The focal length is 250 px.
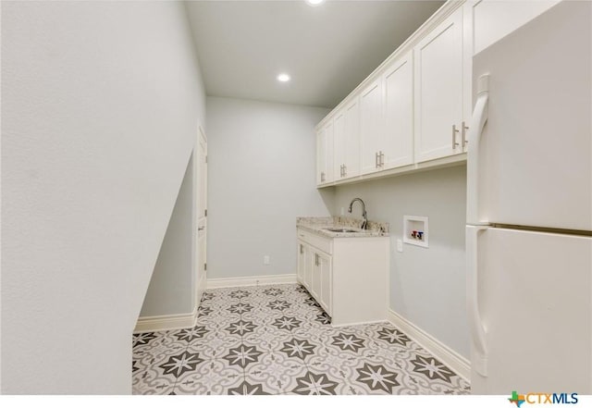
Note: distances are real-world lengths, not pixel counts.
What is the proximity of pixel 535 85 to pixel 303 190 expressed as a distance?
11.0ft

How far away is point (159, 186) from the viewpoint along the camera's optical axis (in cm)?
133

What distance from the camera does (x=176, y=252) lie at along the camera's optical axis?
2504 mm

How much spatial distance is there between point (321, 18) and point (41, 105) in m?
2.20

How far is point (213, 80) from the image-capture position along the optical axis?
10.4 ft

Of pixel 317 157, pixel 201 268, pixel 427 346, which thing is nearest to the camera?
pixel 427 346

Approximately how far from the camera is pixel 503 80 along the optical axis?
0.76m

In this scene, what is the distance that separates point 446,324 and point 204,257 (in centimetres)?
285

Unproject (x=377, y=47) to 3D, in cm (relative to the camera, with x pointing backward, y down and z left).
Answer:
(-247, -154, -81)

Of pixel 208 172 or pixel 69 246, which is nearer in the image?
pixel 69 246

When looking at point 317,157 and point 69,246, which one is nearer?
point 69,246

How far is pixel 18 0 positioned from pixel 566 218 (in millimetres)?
1241

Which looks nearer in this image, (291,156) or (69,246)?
(69,246)

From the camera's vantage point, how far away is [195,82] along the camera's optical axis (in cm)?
258

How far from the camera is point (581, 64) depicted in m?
0.59

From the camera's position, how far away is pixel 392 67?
2.10m

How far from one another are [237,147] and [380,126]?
7.23 feet

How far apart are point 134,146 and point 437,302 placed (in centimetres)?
229

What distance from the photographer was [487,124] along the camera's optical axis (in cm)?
81

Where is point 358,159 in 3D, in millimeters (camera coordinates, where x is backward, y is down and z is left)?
(-2664, -471, -662)

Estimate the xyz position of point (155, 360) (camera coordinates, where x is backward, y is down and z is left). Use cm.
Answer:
(-194, 121, 108)

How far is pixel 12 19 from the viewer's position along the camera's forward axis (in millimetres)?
441

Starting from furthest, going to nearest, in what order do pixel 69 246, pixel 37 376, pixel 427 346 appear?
pixel 427 346 → pixel 69 246 → pixel 37 376
